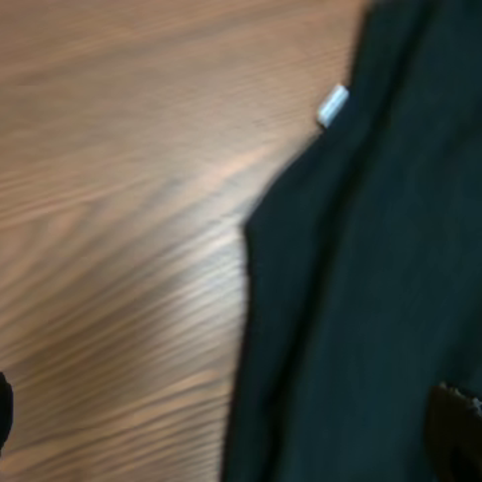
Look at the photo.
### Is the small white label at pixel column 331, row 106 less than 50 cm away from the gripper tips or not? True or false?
true

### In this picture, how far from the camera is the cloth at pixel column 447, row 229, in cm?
The depth is 28.4 cm.

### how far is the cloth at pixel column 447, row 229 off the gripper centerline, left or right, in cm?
Something like 14.9 cm to the right.

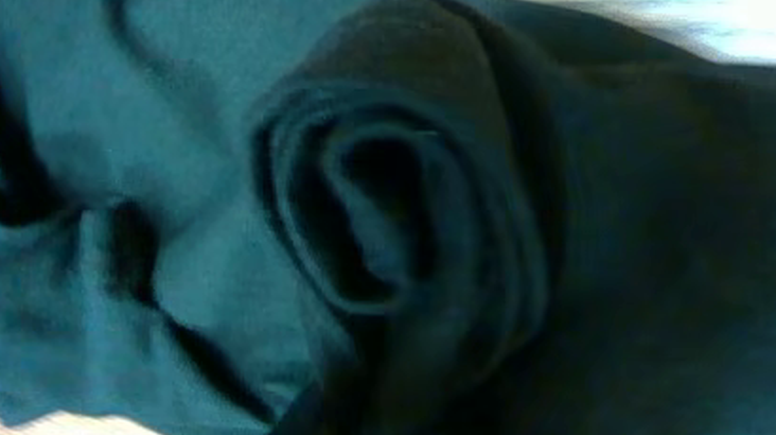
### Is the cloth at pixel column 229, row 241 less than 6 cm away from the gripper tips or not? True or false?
false

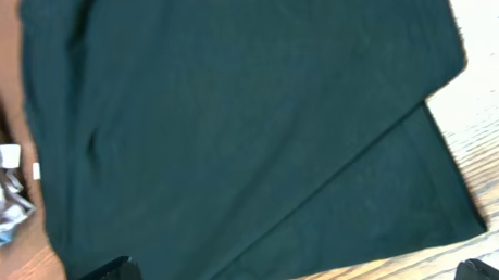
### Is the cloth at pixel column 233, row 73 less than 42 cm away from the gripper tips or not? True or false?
true

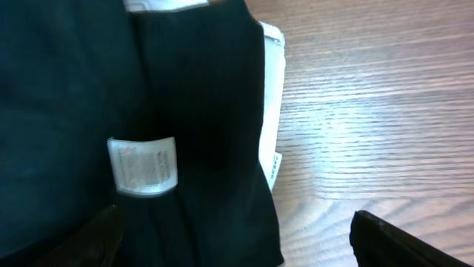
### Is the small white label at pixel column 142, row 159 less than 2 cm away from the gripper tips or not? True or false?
false

